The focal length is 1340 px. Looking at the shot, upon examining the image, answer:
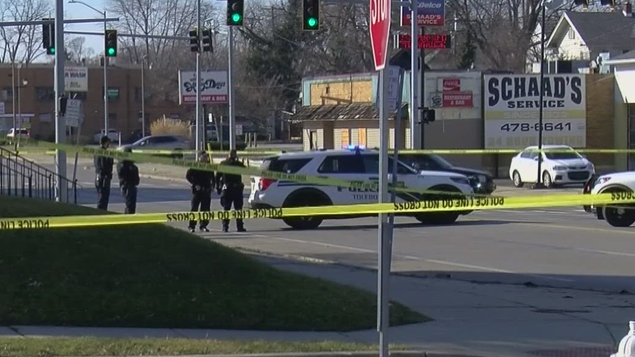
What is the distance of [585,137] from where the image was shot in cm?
5926

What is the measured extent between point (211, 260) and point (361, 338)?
3413 mm

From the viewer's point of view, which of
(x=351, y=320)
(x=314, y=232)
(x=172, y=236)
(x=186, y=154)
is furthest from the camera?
(x=186, y=154)

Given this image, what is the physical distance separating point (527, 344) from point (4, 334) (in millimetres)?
5373

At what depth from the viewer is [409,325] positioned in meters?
15.0

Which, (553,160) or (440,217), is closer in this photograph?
(440,217)

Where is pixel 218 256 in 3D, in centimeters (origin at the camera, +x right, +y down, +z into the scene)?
(-125, 98, 1697)

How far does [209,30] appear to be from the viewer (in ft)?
175

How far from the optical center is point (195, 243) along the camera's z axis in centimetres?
1738

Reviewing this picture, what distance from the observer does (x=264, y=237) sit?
28725 millimetres

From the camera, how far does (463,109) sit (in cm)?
5837

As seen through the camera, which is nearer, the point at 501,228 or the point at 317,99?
the point at 501,228

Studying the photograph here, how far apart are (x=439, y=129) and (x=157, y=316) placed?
44.5 meters

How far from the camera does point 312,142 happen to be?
66425 mm

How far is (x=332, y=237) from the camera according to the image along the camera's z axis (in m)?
28.4

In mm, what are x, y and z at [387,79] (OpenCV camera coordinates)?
(391, -554, 7529)

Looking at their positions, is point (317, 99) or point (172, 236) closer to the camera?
point (172, 236)

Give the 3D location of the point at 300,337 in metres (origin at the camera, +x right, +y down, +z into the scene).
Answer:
(-0.18, 1.66, 14.02)

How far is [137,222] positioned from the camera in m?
8.73

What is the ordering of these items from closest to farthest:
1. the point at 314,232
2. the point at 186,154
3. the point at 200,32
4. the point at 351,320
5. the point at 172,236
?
the point at 351,320
the point at 172,236
the point at 314,232
the point at 200,32
the point at 186,154

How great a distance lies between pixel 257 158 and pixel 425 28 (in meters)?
9.29

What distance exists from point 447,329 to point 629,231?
15299 millimetres

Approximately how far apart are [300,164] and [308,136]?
3507cm
